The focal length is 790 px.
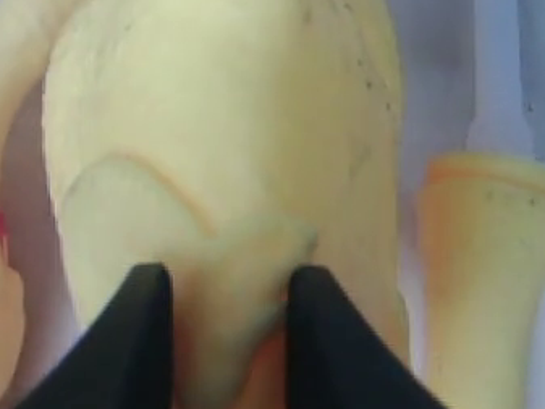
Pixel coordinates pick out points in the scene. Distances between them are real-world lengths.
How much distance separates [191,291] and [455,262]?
11.7cm

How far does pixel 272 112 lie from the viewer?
115 mm

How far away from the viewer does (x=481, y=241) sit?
209 mm

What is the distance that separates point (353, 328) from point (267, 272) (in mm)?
20

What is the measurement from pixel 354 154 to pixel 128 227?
0.04 meters

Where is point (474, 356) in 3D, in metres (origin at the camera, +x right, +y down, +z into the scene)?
(0.050, 0.037, 0.209)

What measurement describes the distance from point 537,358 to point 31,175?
0.16m

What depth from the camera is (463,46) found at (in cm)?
24.9

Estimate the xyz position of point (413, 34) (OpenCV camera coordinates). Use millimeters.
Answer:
(45, -54, 252)

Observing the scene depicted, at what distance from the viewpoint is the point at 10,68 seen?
0.23 meters

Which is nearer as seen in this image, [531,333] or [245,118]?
[245,118]

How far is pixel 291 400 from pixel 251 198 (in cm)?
3.5

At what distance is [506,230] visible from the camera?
0.689ft

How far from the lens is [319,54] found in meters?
0.12

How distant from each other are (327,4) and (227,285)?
0.160ft

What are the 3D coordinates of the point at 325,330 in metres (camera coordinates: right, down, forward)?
(0.006, 0.014, 0.093)

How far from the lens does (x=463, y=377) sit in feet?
0.68

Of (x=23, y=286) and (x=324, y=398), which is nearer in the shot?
(x=324, y=398)

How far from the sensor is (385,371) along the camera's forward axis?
8.5cm

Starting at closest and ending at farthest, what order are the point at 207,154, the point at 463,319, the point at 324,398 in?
1. the point at 324,398
2. the point at 207,154
3. the point at 463,319

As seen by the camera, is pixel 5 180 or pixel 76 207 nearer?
pixel 76 207

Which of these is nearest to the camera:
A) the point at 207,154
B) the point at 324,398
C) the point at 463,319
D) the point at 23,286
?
the point at 324,398

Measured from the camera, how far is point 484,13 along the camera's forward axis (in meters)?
0.25
